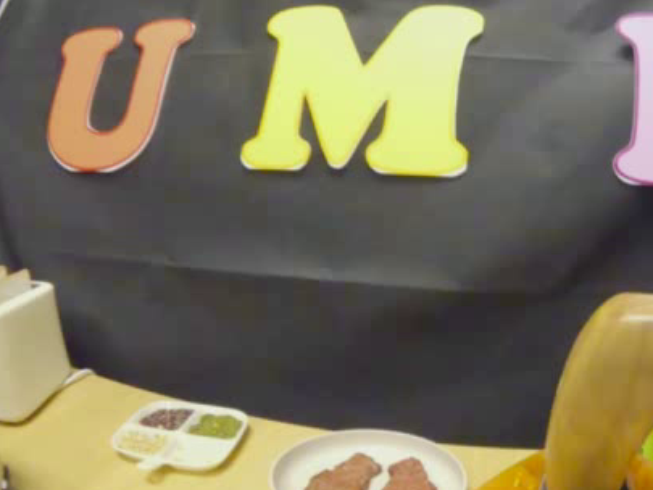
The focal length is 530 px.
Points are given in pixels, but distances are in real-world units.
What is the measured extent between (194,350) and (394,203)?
1.391ft

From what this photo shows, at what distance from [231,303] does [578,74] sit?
641 mm

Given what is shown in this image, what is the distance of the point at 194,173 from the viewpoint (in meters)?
0.812

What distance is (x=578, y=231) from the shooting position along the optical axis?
63.6cm

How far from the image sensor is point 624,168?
60.7 centimetres

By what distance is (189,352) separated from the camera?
832mm

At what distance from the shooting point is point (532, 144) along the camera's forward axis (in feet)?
2.174

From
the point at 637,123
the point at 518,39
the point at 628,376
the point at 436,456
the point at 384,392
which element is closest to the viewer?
the point at 628,376

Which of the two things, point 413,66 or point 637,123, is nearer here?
point 637,123

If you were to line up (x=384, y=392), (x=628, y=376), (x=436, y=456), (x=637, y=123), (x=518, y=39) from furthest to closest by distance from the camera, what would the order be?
(x=384, y=392) → (x=518, y=39) → (x=637, y=123) → (x=436, y=456) → (x=628, y=376)

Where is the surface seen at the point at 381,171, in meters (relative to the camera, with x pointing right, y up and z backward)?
(0.076, 0.117, -0.738)

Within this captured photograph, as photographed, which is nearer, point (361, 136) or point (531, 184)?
point (531, 184)

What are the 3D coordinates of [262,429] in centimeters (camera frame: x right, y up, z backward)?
(-10.4, -25.9, -63.9)

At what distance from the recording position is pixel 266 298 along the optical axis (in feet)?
2.585

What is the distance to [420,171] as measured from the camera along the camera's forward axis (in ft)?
2.370

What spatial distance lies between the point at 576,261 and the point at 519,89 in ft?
0.959

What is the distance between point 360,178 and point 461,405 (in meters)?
0.405

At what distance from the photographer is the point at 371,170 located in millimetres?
744

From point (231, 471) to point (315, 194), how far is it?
1.443 feet

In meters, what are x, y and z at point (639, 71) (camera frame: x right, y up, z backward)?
(0.412, 0.287, -0.595)

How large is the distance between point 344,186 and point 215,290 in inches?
10.77

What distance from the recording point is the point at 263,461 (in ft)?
1.821

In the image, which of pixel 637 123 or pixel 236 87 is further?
pixel 236 87
